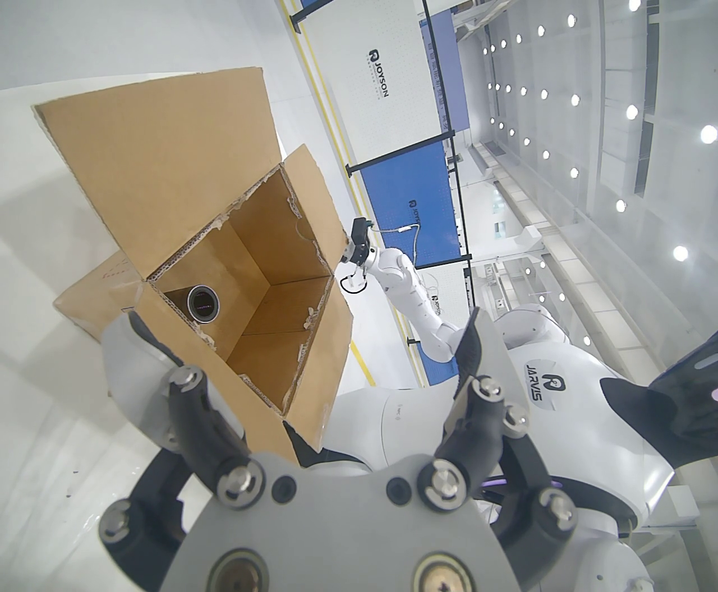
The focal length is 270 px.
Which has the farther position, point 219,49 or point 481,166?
point 481,166

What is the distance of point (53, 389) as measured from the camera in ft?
0.818

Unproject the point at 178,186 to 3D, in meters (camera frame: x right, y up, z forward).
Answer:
(-0.139, 0.097, 0.221)

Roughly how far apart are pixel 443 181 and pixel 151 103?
3.002 meters

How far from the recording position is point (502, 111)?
6.125 meters

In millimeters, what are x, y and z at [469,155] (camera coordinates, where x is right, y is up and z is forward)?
(3062, 3530, 6357)

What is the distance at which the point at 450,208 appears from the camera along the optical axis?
2869mm

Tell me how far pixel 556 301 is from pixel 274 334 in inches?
257.44

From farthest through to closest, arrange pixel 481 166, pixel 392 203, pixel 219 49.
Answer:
pixel 481 166, pixel 392 203, pixel 219 49

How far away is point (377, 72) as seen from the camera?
231.1 cm

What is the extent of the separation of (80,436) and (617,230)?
6.600m

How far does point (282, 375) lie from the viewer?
388mm

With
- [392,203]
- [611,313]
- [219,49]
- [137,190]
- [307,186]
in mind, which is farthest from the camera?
[611,313]

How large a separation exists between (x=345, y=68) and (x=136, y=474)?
3126 millimetres

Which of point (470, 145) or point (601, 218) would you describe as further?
point (470, 145)

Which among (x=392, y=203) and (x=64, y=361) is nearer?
(x=64, y=361)

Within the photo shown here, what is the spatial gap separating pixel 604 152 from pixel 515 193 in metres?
2.081

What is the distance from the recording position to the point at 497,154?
6392 millimetres

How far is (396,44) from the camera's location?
2.152m

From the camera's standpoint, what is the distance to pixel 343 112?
2.607m

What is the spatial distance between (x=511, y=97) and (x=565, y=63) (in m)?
1.742

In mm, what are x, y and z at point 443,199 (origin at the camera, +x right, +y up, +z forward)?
(1066, 1080, 2832)

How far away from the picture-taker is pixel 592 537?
0.308 metres
